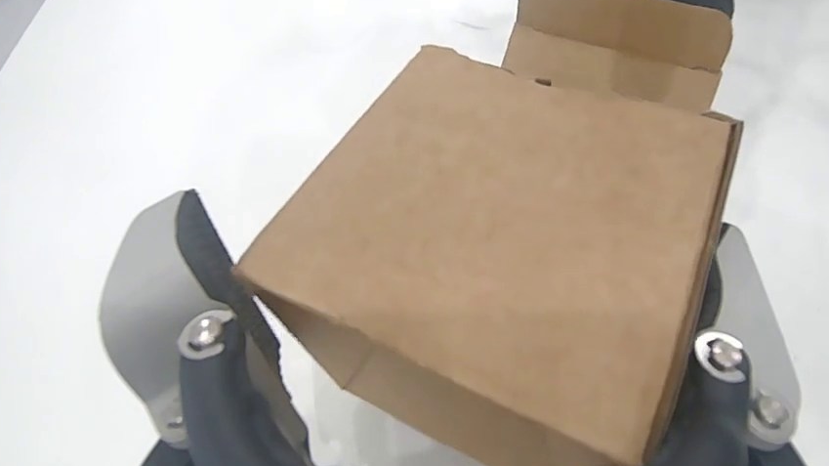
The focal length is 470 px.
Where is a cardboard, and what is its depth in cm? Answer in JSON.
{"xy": [494, 262], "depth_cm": 9.1}
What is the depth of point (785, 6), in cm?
23.7
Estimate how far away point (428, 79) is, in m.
0.121
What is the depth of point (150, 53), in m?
0.265
